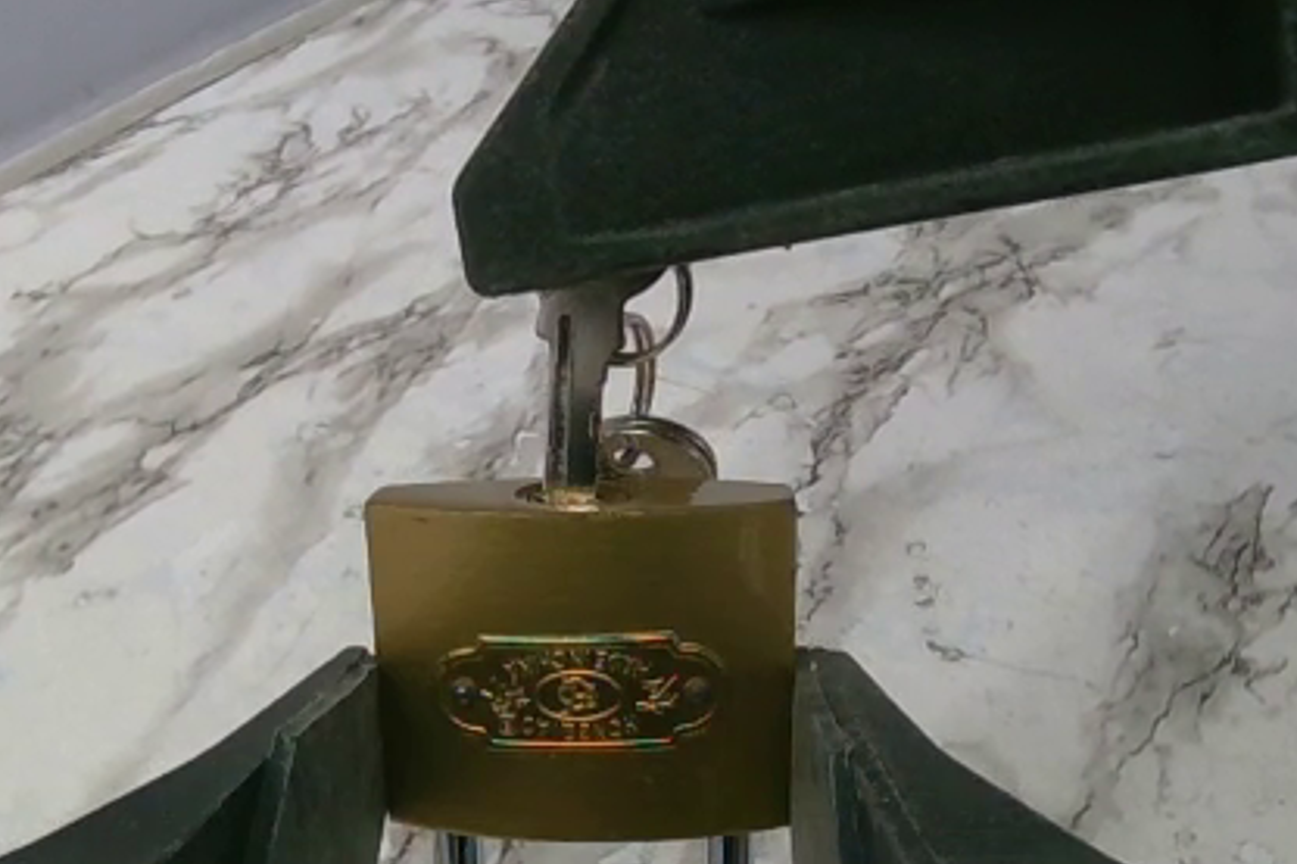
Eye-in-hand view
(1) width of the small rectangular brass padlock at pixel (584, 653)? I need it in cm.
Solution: 4.6 centimeters
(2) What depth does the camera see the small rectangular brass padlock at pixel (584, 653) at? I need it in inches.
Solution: 5.2 inches
